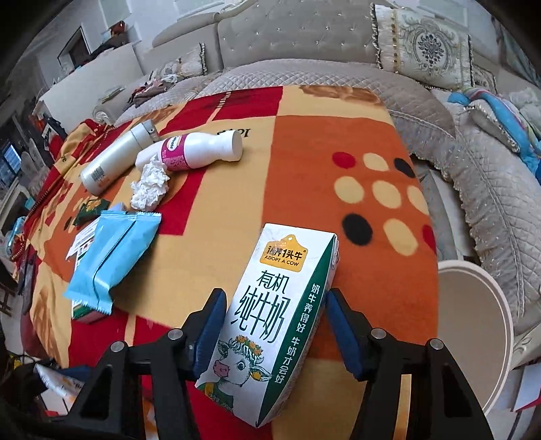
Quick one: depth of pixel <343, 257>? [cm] about 16.1 cm
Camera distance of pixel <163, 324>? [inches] about 6.0 in
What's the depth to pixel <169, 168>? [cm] about 24.2 cm
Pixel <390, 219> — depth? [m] about 0.172 m
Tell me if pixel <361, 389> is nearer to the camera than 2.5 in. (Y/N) N
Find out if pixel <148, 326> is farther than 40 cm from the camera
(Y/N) N
